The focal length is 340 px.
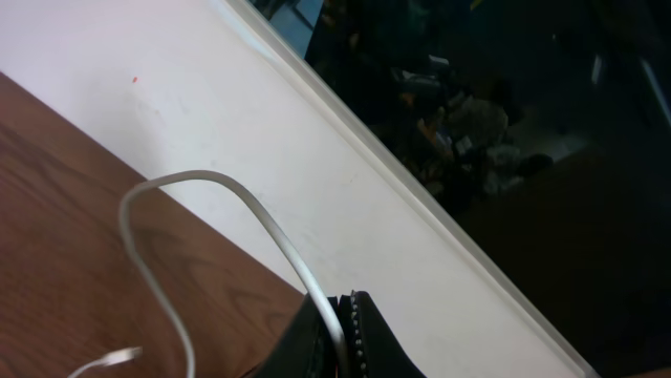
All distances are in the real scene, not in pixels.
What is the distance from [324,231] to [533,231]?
1.003 meters

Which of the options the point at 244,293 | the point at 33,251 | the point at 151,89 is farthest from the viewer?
the point at 244,293

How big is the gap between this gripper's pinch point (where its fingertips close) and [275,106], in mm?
489

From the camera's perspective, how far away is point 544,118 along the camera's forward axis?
2299mm

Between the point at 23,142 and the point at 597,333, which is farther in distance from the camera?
the point at 597,333

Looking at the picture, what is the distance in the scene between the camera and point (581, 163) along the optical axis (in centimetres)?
141.3

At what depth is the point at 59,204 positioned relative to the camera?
52.2 centimetres

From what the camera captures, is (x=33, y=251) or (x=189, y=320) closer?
(x=33, y=251)

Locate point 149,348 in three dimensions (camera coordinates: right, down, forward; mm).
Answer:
(-285, 240, 511)

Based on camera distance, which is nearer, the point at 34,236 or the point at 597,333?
the point at 34,236

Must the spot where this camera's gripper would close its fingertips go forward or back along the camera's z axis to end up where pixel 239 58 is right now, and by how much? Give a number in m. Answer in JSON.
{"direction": "forward", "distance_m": 0.414}

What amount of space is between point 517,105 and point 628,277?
5.291 feet

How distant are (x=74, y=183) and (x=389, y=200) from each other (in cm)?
53.2

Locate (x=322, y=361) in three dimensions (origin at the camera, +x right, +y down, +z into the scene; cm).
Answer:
(-0.3, 3.5, 6.9)

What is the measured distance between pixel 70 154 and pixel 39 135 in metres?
0.050

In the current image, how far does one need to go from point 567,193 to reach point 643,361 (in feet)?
2.187

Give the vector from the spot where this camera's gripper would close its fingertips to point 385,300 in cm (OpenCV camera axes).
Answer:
(11.0, 22.3, 69.1)

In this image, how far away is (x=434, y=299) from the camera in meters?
0.764

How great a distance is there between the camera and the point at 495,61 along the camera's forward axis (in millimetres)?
2154

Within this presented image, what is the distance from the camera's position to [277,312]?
0.725 metres

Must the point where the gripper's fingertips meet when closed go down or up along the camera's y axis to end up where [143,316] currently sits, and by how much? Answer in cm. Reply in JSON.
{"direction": "down", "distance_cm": 16.4}

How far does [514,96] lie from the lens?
227.4cm

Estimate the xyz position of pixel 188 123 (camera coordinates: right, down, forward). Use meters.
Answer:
(-0.257, -0.113, 0.581)

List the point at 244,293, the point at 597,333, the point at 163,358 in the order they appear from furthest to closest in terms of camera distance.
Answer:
the point at 597,333 → the point at 244,293 → the point at 163,358

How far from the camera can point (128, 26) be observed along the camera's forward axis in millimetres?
503

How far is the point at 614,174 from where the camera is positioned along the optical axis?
1.278 metres

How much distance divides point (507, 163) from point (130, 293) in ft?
8.523
